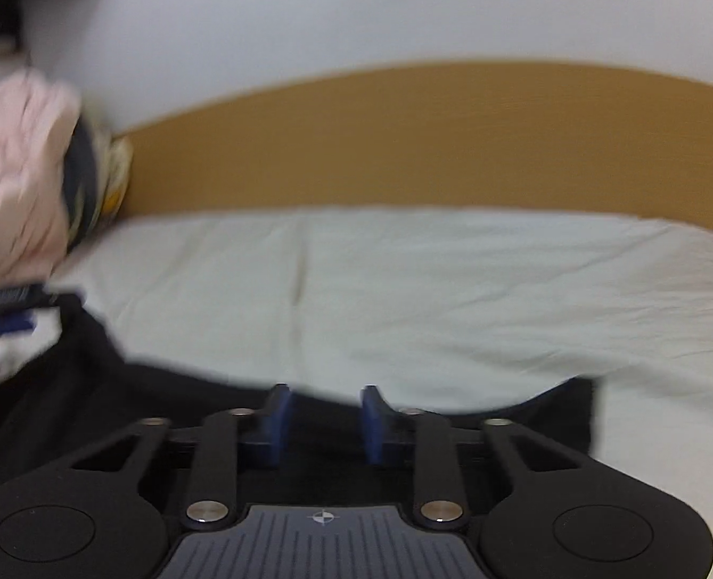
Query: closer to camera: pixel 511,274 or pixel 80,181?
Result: pixel 511,274
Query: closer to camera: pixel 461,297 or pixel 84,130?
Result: pixel 461,297
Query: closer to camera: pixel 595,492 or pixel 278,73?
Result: pixel 595,492
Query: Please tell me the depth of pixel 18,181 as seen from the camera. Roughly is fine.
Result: roughly 47 centimetres
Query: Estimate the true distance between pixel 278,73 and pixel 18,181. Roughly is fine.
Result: roughly 49 centimetres
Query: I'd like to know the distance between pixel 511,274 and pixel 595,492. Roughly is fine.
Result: roughly 31 centimetres
